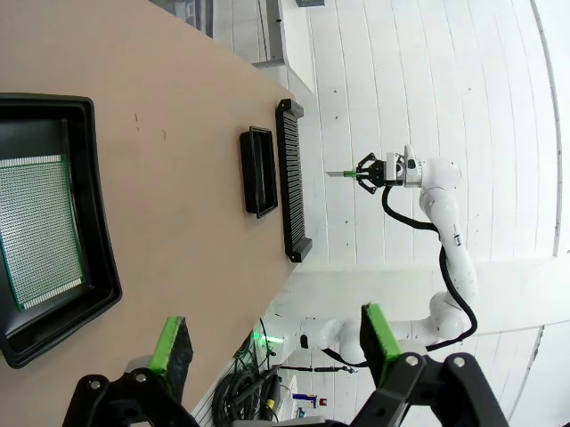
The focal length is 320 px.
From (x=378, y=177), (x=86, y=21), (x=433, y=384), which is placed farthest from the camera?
(x=378, y=177)

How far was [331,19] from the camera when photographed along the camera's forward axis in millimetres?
1843

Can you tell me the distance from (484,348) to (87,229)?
2.629m

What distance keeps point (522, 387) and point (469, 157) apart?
204.2 centimetres

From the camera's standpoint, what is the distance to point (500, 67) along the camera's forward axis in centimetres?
163.6

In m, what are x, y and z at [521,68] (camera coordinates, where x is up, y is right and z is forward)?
(1.014, 1.616, 1.595)

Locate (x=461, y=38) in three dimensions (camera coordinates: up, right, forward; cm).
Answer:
(118.1, 117.1, 166.4)

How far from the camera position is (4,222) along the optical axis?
178mm

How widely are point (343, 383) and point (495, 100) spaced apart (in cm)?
234.1

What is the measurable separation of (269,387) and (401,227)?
1.334m

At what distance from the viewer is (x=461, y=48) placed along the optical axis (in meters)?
1.680

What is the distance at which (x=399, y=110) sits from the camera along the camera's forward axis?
6.136ft

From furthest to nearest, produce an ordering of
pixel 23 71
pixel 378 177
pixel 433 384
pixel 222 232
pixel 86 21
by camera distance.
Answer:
pixel 378 177
pixel 222 232
pixel 86 21
pixel 23 71
pixel 433 384

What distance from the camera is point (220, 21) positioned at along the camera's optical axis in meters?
2.053

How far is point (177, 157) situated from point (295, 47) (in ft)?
3.223

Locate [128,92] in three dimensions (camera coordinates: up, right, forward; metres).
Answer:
(0.142, -0.176, 0.318)

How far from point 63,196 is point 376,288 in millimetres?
2084

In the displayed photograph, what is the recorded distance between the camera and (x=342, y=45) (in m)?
1.871

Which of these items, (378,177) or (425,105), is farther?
(425,105)

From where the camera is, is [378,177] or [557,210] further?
[557,210]

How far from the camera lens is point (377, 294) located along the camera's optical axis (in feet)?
6.874

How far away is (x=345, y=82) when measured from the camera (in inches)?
75.59

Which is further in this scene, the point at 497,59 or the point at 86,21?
the point at 497,59
